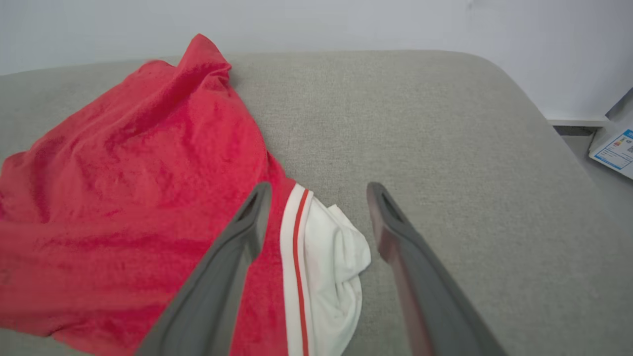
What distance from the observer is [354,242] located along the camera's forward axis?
0.611 feet

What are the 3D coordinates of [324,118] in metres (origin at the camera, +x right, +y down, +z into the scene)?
(0.009, -0.066, 0.281)

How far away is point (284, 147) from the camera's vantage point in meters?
0.255

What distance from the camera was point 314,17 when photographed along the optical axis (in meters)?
0.520

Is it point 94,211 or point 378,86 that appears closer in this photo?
point 94,211

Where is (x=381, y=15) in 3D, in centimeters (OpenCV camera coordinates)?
(13.9, -34.4, 51.3)

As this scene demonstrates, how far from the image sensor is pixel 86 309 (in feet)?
0.549

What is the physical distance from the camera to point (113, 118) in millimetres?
281

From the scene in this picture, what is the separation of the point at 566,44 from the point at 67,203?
948 mm

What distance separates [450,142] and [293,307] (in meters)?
0.226

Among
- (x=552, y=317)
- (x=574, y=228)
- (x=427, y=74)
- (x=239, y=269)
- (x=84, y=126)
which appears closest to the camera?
(x=239, y=269)

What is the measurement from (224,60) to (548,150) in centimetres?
40.7

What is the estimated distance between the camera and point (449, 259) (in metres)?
0.185

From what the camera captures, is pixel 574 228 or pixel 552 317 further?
pixel 574 228

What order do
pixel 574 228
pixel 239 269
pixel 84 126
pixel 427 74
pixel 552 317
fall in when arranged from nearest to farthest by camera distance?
pixel 239 269
pixel 552 317
pixel 574 228
pixel 84 126
pixel 427 74

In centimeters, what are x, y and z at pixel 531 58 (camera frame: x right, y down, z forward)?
(52.6, -28.7, 56.6)

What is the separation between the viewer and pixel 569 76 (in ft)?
1.950

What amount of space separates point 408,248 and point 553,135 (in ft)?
1.079

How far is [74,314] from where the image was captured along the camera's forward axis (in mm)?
166

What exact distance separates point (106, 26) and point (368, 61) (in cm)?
62.5

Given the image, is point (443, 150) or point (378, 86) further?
point (378, 86)

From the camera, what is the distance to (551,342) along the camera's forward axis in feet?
0.498

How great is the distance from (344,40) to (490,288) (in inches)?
21.76
